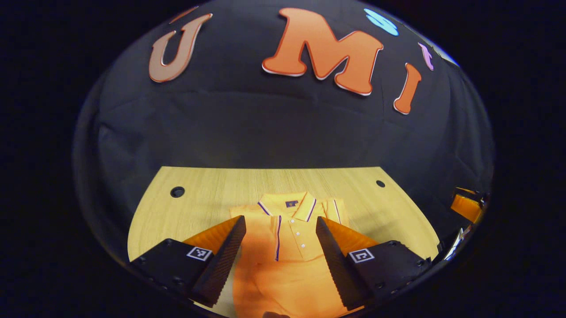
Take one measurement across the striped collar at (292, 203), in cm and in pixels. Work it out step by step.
Actual span ≈ 15.2 cm
Edges: (260, 199), (314, 207)
Span in pixels = √((314 − 260)² + (207 − 199)²) = 55 px
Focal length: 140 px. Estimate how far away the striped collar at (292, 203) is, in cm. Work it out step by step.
Distance = focal length × actual span ÷ span in pixels = 140 × 15.2 ÷ 55 = 38.7 cm
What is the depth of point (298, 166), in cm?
56.5
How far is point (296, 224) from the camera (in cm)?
31.6
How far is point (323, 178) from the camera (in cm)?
52.1
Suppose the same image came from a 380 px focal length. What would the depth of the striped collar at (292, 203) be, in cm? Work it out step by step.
Distance = focal length × actual span ÷ span in pixels = 380 × 15.2 ÷ 55 = 105.0 cm
